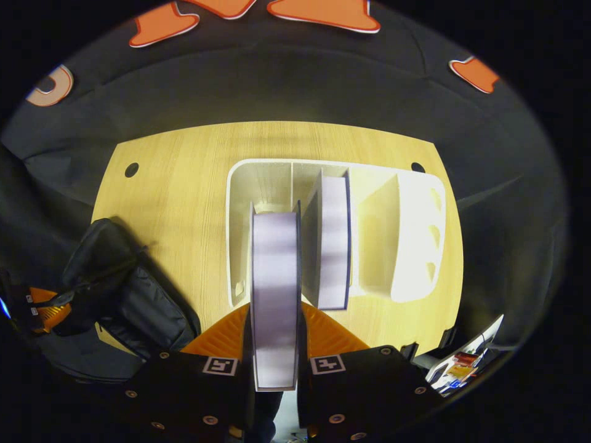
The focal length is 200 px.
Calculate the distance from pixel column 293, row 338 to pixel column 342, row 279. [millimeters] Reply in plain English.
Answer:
82mm
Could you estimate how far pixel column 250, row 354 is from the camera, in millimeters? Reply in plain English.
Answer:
Roughly 76mm.
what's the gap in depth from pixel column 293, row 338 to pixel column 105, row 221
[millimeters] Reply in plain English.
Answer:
Pixel column 105, row 221 sits 213mm further back.
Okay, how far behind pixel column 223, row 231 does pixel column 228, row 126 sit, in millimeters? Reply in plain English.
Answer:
Depth difference is 67mm.
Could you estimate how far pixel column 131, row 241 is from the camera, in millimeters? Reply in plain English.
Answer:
I'd estimate 382mm.
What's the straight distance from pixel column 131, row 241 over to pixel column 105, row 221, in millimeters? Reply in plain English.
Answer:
Just about 99mm.
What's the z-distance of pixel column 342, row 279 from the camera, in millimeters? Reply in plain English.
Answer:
Approximately 175mm.
